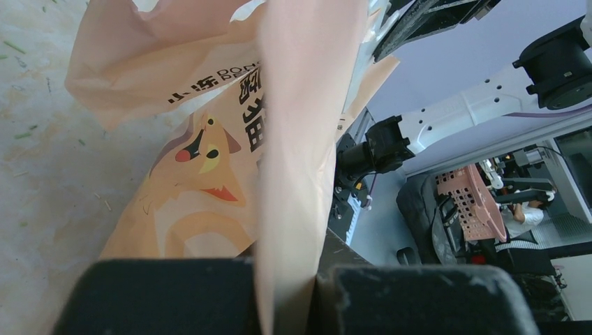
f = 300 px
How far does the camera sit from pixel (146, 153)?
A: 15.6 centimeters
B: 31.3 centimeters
B

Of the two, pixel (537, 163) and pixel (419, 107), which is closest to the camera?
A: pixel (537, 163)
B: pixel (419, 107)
B

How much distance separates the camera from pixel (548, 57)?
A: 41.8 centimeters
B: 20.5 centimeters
A

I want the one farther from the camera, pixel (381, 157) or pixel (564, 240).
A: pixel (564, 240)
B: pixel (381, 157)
A

